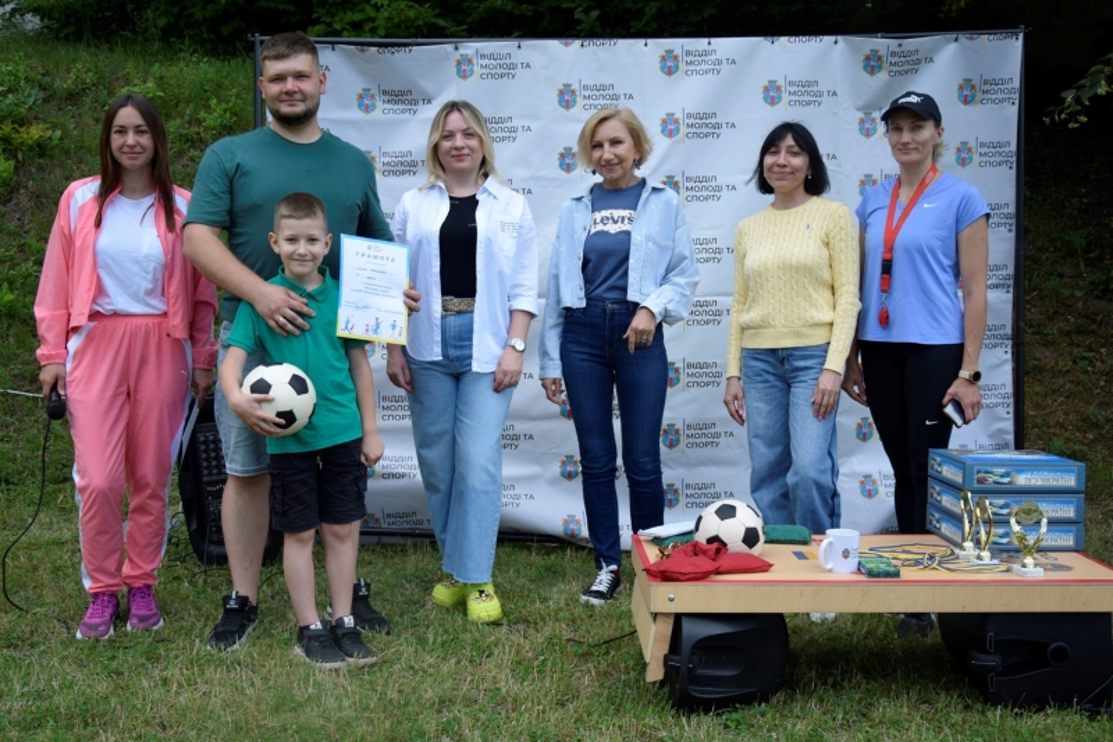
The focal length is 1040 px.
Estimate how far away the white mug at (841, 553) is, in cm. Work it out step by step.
Edges: (839, 528), (839, 572)
Real span ≈ 12.6 cm
Span in the image = 572 - 528 = 44 px
Distance = focal length · real span / span in the image = 1040 · 12.6 / 44 = 297.8 cm
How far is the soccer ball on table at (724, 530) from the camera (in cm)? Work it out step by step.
Edges: (693, 532), (764, 532)
Real span ≈ 21.2 cm
Span in the image = 764 - 693 = 71 px
Distance = focal length · real span / span in the image = 1040 · 21.2 / 71 = 310.5 cm
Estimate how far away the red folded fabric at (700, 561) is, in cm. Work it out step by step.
Edges: (645, 571), (761, 557)
Real span ≈ 33.2 cm
Span in the image = √((761 - 645)² + (571 - 557)²) = 117 px
Distance = focal length · real span / span in the image = 1040 · 33.2 / 117 = 295.1 cm
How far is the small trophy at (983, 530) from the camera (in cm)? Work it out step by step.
Edges: (984, 495), (982, 564)
Real span ≈ 20.4 cm
Span in the image = √((984 - 982)² + (564 - 495)²) = 69 px
Distance = focal length · real span / span in the image = 1040 · 20.4 / 69 = 307.5 cm
